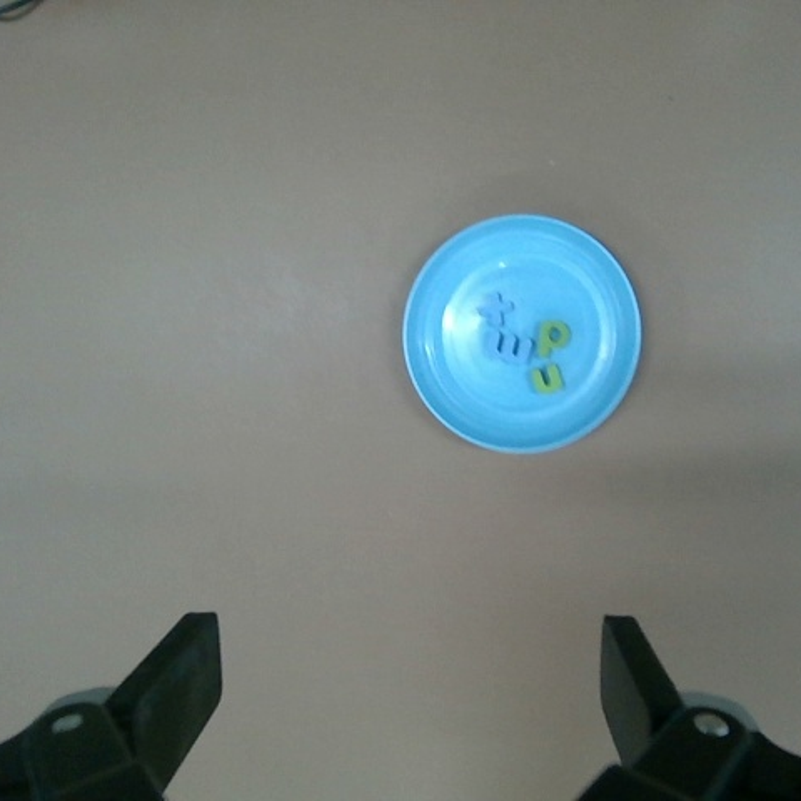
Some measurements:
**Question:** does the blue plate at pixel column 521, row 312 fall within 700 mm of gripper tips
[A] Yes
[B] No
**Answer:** A

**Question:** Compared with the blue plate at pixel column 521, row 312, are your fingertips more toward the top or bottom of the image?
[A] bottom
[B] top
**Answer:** A

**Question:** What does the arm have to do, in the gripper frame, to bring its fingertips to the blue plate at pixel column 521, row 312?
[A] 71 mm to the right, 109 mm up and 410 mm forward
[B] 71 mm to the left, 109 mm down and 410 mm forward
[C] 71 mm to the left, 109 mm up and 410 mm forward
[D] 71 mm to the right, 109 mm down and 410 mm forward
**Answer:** A

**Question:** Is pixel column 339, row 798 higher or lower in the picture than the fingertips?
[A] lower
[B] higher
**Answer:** A

